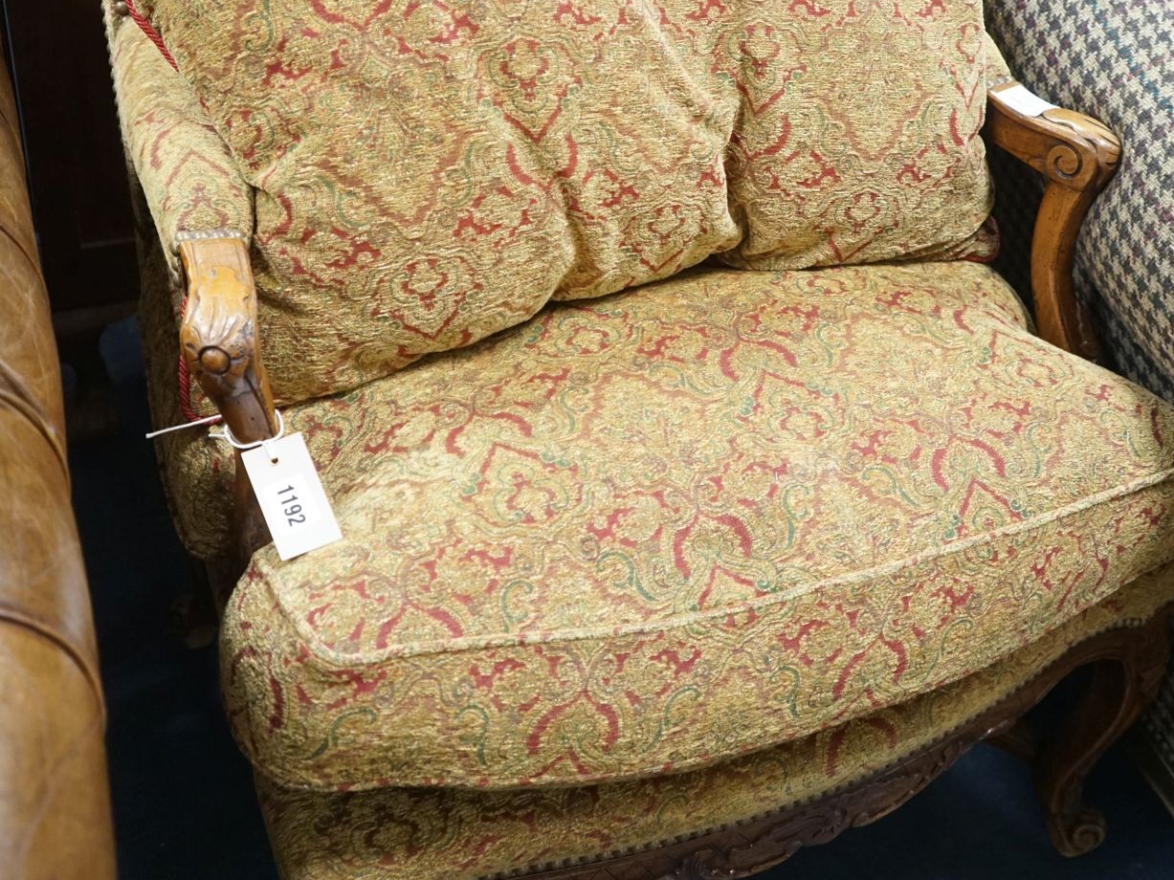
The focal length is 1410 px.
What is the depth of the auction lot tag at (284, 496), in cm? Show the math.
Endpoints: (268, 439), (313, 550)
Real size ~ 7.2 cm
Size in the image = sqrt((313 - 268)**2 + (550 - 439)**2) = 120 px
Depth = focal length * real size / size in the image = 1410 * 7.2 / 120 = 84.6 cm
